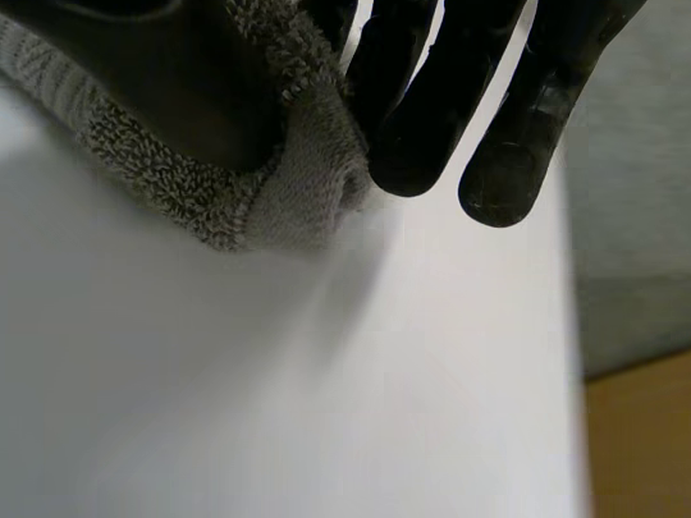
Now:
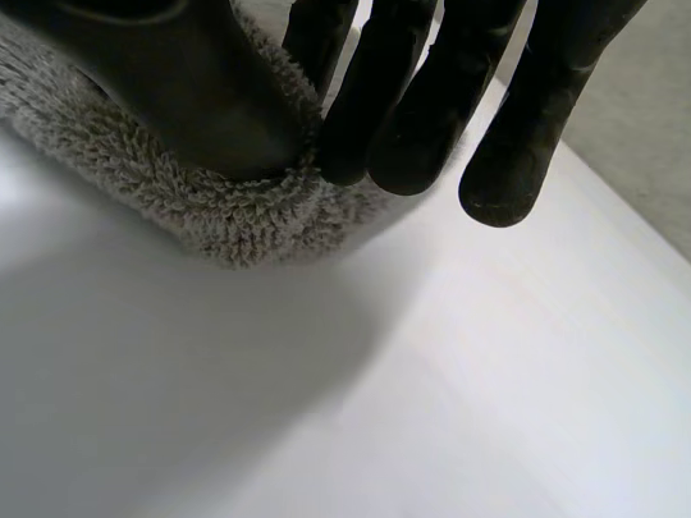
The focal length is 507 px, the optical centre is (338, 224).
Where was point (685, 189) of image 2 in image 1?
out of view
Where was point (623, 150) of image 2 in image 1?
out of view
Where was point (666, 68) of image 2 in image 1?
out of view
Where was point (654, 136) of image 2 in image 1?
out of view
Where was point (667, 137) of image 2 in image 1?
out of view
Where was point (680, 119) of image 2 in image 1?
out of view
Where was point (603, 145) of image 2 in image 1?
out of view
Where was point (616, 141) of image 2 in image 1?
out of view
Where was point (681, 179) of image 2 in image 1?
out of view
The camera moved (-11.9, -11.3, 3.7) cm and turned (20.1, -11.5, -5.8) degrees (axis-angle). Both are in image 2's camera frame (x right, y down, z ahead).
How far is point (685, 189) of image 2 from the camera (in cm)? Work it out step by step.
In image 1: out of view, so can't triangulate
Estimated depth ≈ 58.8 cm
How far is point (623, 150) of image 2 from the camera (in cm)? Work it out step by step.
In image 1: out of view, so can't triangulate
Estimated depth ≈ 60.8 cm
